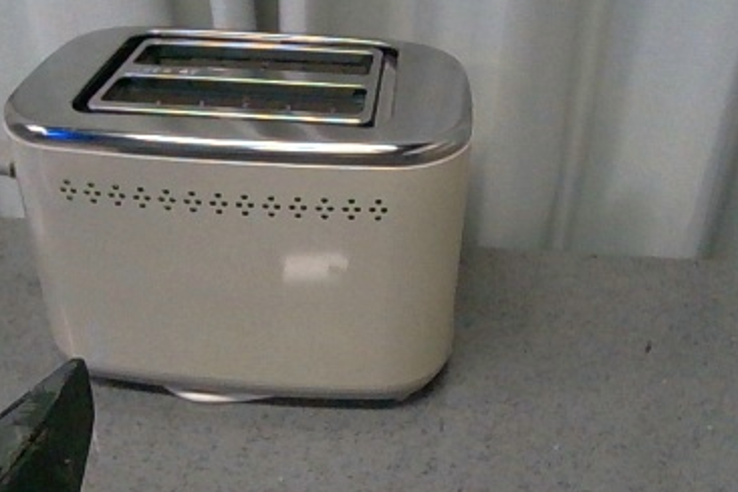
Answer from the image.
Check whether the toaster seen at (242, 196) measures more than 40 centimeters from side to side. no
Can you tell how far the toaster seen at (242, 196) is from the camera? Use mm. 399 millimeters
